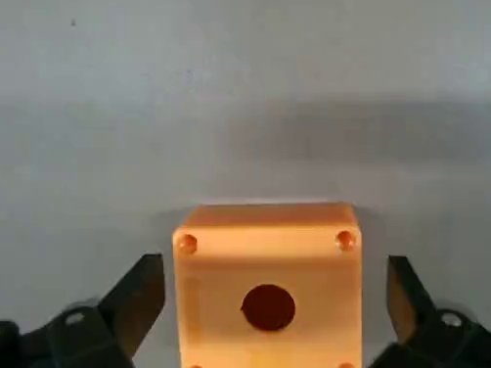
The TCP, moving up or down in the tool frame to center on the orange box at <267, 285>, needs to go 1.0 centimetres down.
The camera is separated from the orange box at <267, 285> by 15.7 centimetres.
